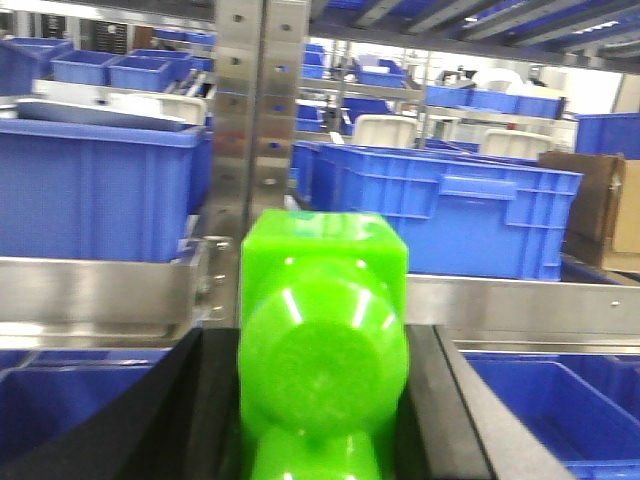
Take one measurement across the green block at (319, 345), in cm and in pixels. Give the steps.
Physical size ≈ 3.0 cm
Edge pixels: (238, 345), (407, 345)
Size in pixels = 407 - 238 = 169 px
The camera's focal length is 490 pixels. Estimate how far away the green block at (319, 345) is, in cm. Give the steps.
Distance = focal length * physical size / size in pixels = 490 * 3.0 / 169 = 8.7 cm
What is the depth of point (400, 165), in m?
0.625
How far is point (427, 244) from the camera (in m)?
0.658
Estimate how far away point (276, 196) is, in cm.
69.8
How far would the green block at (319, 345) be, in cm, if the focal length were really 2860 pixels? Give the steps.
Distance = focal length * physical size / size in pixels = 2860 * 3.0 / 169 = 50.8 cm
